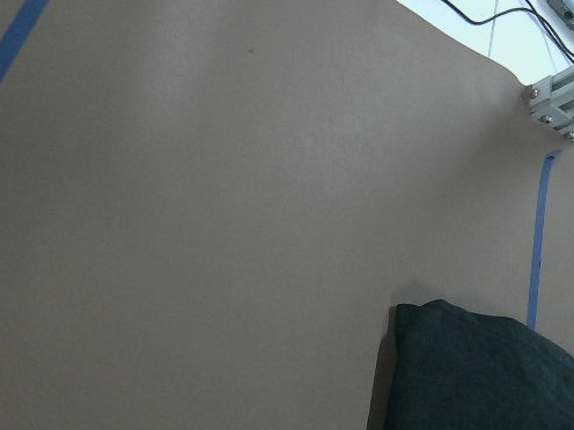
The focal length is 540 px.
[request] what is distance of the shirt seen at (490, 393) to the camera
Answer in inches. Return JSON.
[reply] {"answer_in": 14.0}
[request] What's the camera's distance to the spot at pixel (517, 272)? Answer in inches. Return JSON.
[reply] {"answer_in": 16.5}
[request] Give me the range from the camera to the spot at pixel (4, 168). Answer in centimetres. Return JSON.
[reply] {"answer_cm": 27.8}
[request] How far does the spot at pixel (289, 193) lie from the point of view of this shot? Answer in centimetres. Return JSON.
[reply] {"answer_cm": 34.6}
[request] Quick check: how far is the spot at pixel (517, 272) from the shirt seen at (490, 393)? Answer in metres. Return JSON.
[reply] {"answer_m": 0.108}
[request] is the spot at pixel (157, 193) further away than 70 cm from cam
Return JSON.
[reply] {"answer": false}
